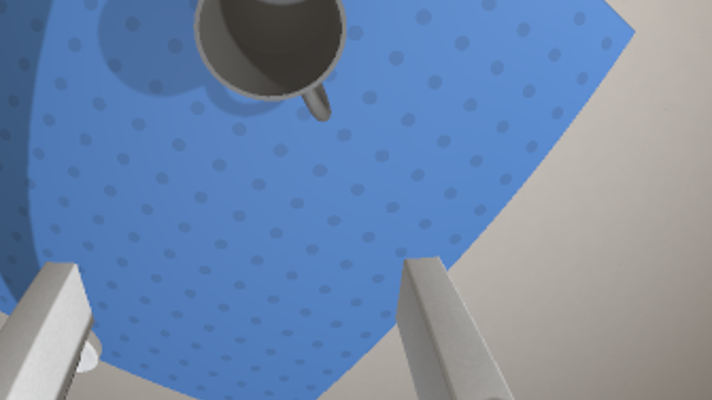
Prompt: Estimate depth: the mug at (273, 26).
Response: 34.8 cm

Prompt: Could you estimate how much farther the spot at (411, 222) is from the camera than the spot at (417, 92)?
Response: 7.1 cm

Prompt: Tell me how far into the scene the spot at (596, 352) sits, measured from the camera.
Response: 196.5 cm

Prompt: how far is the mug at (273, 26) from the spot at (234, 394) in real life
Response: 46.5 cm

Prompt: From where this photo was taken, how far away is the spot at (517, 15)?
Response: 36.7 cm

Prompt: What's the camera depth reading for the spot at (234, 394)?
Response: 59.5 cm

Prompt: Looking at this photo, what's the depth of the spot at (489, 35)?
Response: 37.4 cm

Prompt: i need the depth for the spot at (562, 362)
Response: 196.4 cm

